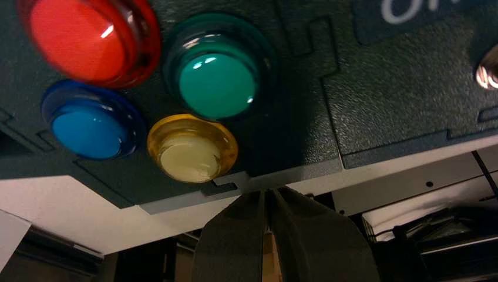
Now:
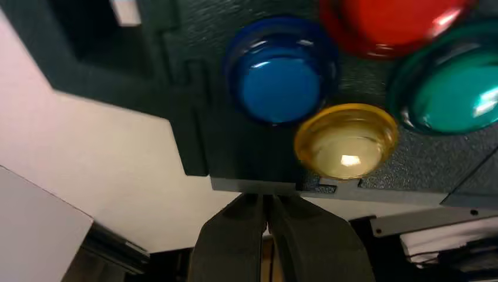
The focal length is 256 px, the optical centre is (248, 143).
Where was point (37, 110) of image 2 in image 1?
out of view
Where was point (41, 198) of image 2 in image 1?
out of view
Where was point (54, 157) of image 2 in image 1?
out of view
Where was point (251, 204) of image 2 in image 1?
on the gripper
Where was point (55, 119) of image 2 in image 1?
out of view
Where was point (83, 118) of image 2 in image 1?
out of view
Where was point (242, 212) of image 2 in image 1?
on the gripper
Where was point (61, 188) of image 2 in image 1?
out of view
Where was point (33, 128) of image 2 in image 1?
out of view
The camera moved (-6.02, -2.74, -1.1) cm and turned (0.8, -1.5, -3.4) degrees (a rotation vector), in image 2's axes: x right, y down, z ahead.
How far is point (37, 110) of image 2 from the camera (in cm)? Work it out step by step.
Match in image 1: out of view, so can't triangulate
Depth by eye ≈ 19.6 cm
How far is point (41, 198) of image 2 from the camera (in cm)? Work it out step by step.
Match in image 1: out of view, so can't triangulate
Depth by eye ≈ 29.5 cm
